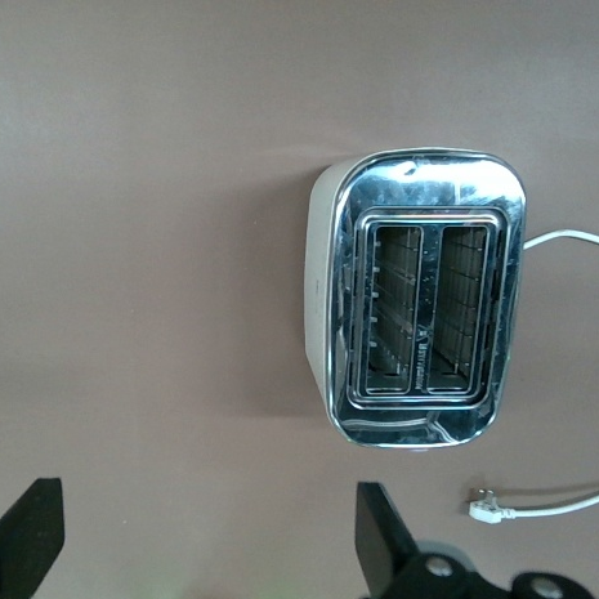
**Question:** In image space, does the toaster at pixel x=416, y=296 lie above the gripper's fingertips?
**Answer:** Yes.

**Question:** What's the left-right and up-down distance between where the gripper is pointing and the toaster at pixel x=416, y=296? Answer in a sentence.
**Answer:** That's 5.9 inches right and 1.7 inches up.

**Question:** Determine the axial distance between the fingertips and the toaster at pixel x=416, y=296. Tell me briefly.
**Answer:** Around 9.6 inches forward.

